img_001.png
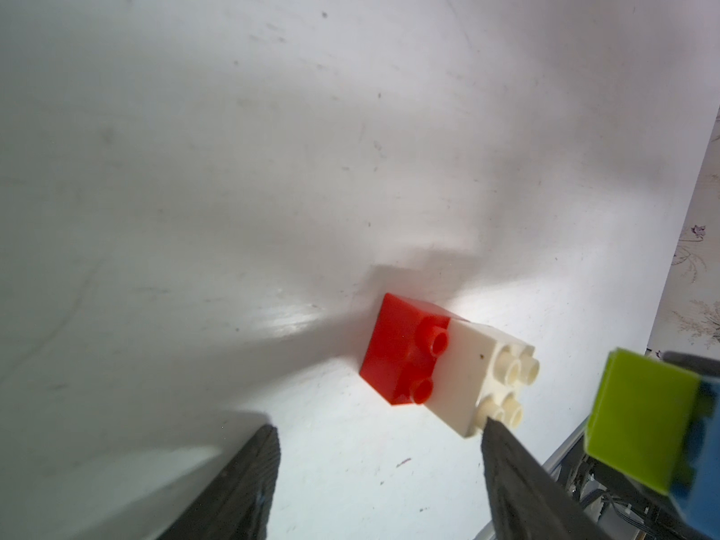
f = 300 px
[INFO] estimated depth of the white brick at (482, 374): 0.09 metres
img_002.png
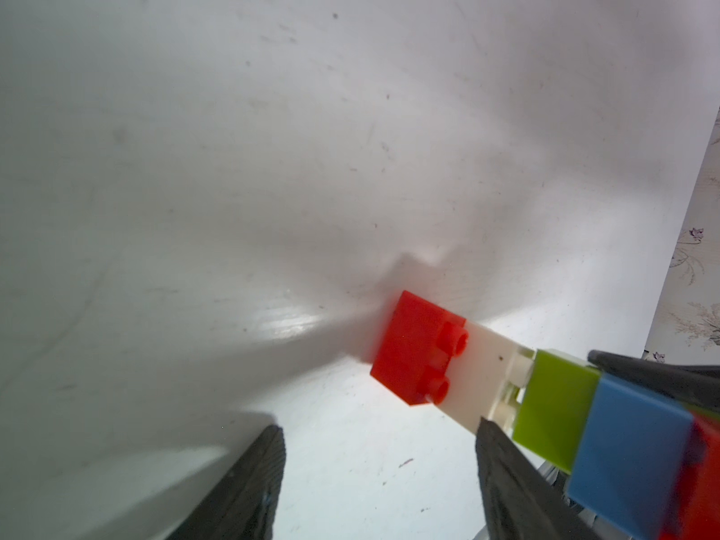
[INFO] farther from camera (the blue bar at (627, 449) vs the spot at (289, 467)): the spot at (289, 467)
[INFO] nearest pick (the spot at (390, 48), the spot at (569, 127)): the spot at (390, 48)
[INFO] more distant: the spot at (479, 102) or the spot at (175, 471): the spot at (479, 102)
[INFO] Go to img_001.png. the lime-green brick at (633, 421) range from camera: 0.08 metres
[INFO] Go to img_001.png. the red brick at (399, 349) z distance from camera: 0.10 metres
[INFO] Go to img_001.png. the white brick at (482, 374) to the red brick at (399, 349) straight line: 0.03 metres
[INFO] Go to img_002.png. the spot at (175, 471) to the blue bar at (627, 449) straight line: 0.12 metres
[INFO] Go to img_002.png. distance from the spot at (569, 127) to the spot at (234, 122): 0.16 metres
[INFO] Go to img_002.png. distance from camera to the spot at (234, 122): 0.07 metres
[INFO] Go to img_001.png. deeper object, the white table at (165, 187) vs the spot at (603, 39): the spot at (603, 39)
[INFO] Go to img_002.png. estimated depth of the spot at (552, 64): 0.13 metres
